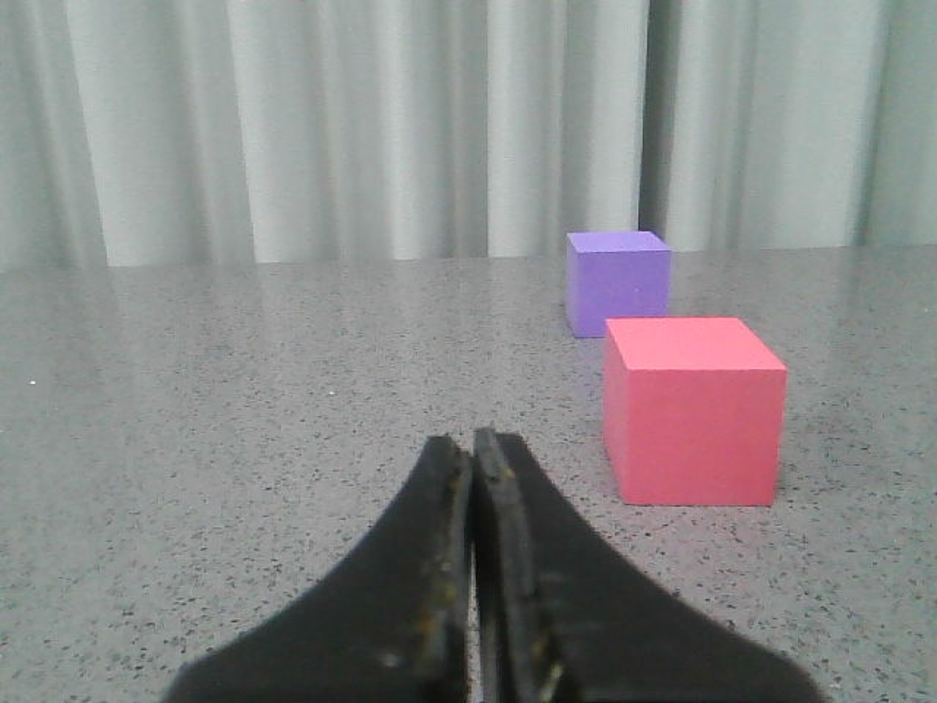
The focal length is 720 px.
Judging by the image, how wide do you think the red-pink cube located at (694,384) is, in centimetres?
around 7.8 centimetres

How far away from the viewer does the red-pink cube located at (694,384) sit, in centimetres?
around 27.8 centimetres

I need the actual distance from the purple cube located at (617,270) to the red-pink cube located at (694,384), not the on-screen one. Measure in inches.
around 7.9 inches

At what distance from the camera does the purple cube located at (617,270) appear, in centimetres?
around 46.9 centimetres

